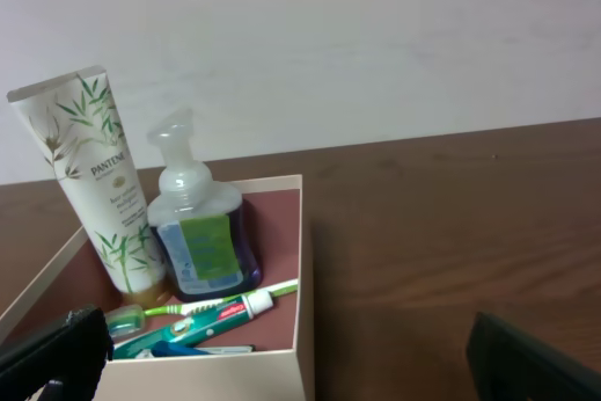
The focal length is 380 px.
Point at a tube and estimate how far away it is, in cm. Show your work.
Location: (95, 169)
Endpoints: (54, 78), (120, 291)
Span in pixels = sqrt((120 - 54)**2 + (291 - 78)**2) = 223 px
Physical span ~ 17.8 cm
Depth = focal length * physical span / span in pixels = 380 * 17.8 / 223 = 30.3 cm
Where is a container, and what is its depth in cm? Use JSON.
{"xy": [303, 262], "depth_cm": 25.7}
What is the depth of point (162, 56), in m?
0.547
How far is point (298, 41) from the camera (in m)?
0.528
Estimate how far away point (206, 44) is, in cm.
53.5
